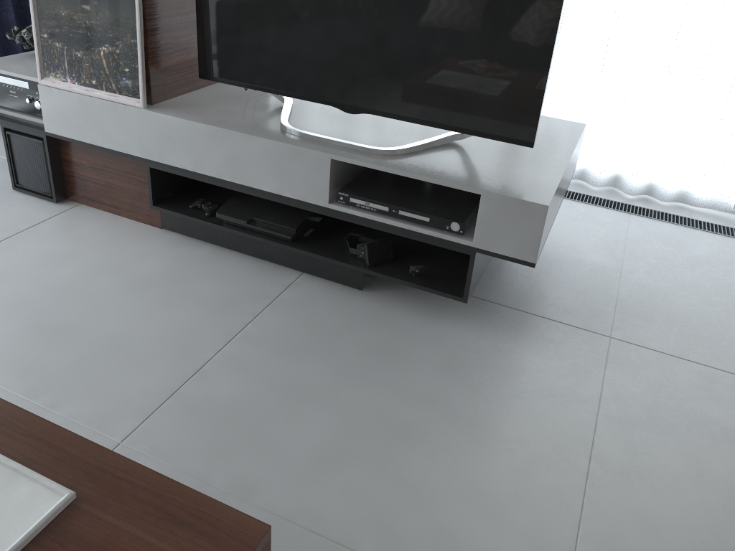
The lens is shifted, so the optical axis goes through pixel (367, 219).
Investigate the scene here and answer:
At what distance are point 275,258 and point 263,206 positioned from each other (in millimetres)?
196

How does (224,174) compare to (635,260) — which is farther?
(635,260)

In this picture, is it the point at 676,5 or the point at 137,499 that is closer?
the point at 137,499

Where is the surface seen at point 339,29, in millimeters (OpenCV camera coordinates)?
(-91, -608, 2028)

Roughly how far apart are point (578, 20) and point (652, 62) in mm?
389

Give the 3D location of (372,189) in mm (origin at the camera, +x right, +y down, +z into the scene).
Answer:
(15, -97, 2062)

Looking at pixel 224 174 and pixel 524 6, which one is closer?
pixel 524 6

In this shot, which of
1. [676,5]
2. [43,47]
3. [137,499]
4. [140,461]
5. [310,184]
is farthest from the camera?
[676,5]

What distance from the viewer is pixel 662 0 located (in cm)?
280

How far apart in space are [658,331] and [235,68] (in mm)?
1714

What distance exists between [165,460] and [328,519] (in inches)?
16.5

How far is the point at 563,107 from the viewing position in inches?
123

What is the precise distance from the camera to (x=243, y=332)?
1.96 metres

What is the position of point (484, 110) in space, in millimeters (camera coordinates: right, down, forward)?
(359, -331, 1938)

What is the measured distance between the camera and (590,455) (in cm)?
162

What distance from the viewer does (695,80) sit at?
112 inches

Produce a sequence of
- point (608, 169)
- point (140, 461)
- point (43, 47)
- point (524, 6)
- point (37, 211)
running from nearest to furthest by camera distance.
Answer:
point (140, 461) → point (524, 6) → point (43, 47) → point (37, 211) → point (608, 169)

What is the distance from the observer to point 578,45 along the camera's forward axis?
118 inches

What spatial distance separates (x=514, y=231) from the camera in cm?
183

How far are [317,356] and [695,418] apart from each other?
42.6 inches

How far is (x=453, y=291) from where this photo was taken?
2018mm

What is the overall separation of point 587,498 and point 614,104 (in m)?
2.07

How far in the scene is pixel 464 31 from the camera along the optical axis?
187 centimetres
